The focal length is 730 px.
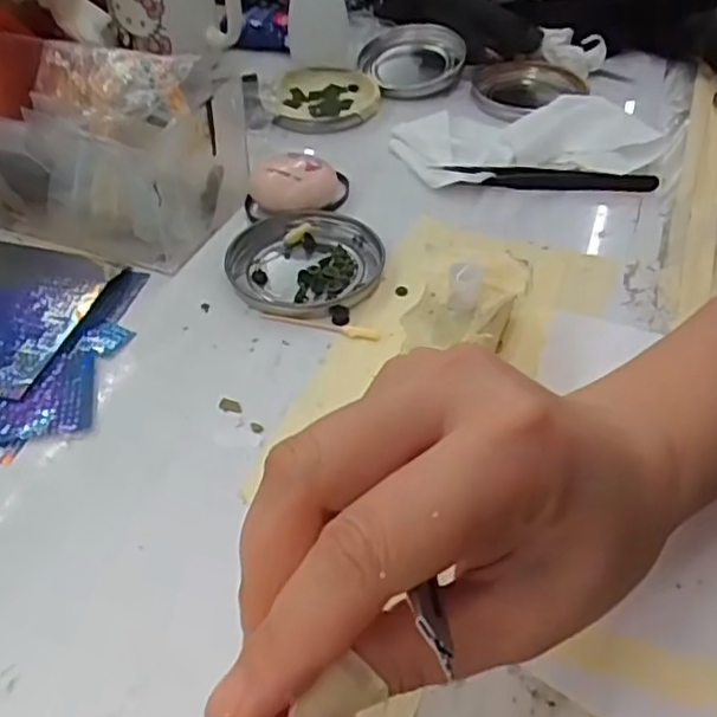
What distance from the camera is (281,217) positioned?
403 mm

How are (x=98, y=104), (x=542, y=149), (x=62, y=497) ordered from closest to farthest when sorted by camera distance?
(x=62, y=497)
(x=98, y=104)
(x=542, y=149)

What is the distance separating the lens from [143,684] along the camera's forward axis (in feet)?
0.75

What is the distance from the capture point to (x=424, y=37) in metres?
0.55

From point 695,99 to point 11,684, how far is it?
0.52 meters

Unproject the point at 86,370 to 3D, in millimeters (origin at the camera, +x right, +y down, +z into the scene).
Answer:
(-121, 6, 326)

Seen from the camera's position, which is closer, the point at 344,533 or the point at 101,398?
the point at 344,533

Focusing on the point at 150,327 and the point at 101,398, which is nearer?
the point at 101,398

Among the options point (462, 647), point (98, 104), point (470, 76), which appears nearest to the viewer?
point (462, 647)

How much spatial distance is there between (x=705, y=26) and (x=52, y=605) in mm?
569

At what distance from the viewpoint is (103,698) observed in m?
0.23

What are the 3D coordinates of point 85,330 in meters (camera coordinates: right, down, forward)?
(-0.128, -0.013, 0.343)

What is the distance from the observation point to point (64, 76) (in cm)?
40.8

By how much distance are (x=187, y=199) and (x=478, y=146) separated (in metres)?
0.18

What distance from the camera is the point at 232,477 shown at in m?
0.29

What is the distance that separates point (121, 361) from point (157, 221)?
0.240 ft

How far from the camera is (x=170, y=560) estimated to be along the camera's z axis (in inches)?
10.20

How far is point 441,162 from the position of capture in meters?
0.45

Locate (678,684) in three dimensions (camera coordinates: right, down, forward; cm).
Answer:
(10.0, 10.1, 22.8)

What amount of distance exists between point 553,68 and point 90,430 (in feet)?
1.39

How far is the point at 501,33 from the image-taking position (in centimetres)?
51.5

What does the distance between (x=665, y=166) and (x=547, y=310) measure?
16.3 centimetres

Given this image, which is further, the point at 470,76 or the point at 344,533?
the point at 470,76
